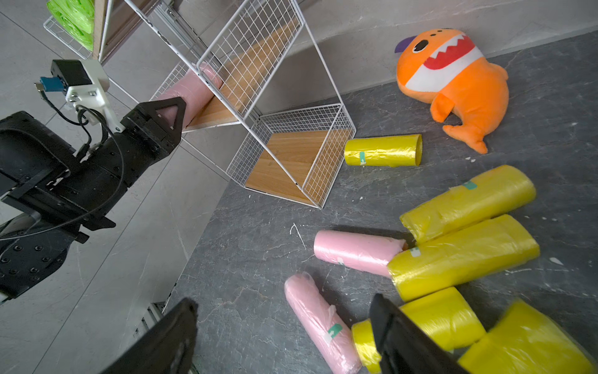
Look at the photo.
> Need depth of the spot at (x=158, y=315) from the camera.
About 592mm.
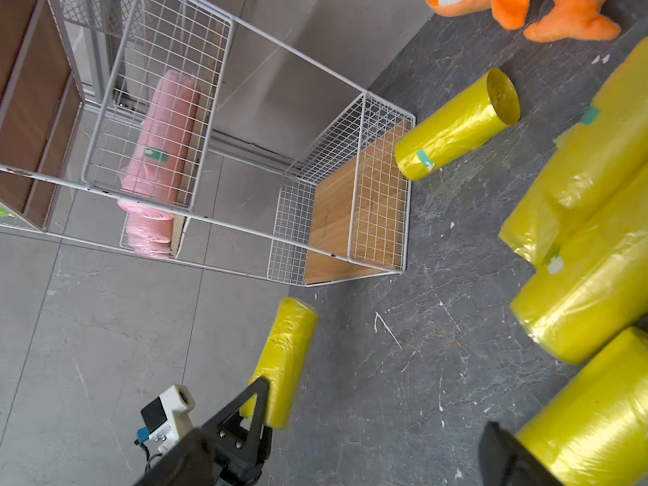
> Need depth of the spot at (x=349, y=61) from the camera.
About 586mm.
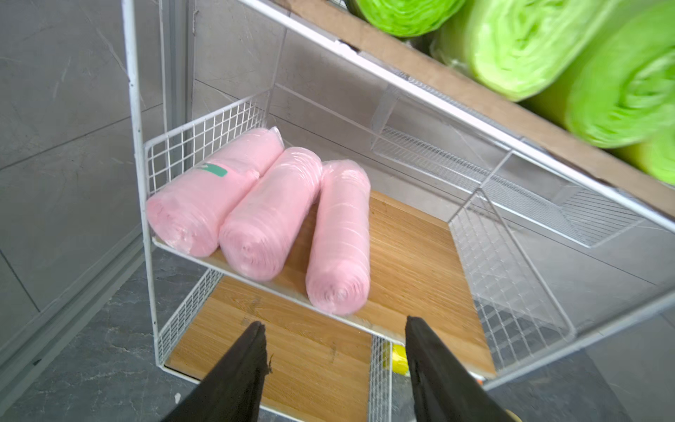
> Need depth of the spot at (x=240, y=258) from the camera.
About 163mm.
